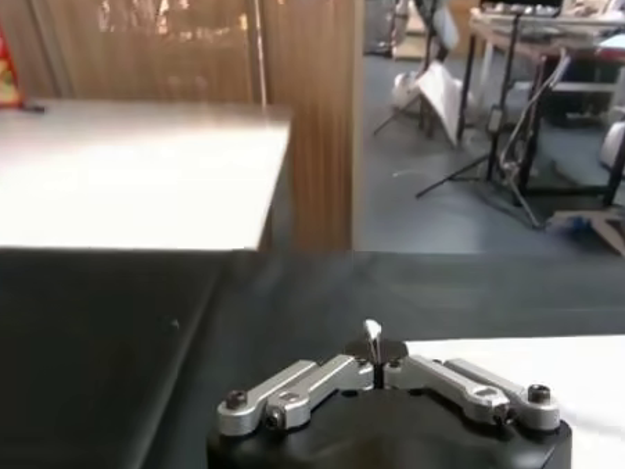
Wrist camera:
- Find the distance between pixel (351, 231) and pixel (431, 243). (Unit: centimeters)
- 115.1 cm
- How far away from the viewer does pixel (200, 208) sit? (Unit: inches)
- 25.6 in
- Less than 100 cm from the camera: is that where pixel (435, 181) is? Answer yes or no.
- No
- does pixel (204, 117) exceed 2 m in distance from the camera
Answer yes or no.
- No
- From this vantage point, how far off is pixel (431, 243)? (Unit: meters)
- 2.065 m
